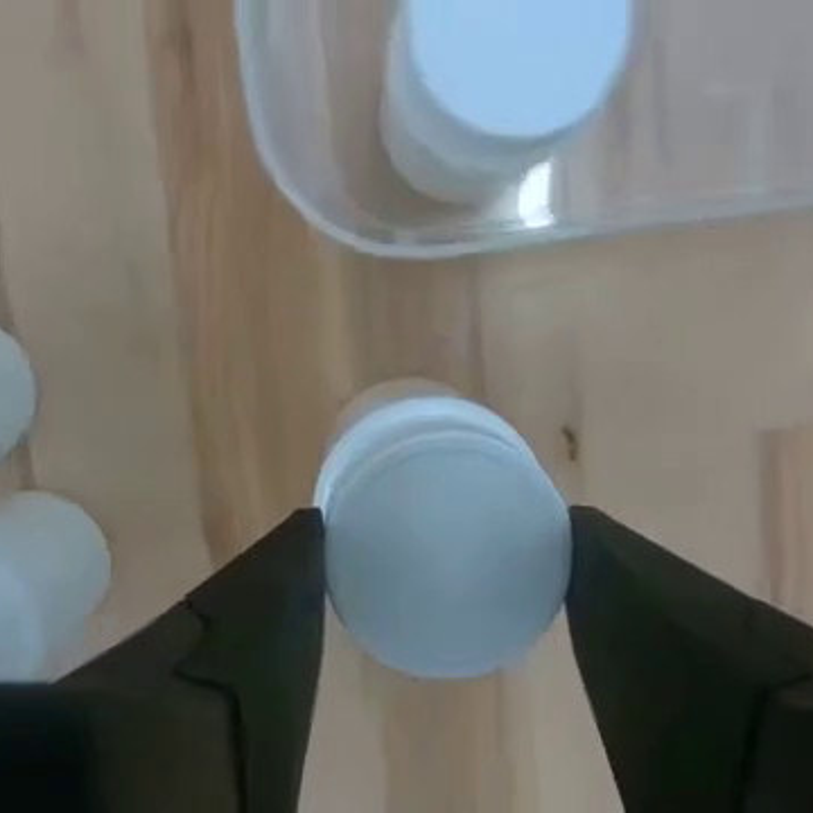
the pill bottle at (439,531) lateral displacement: 0.1 cm to the left
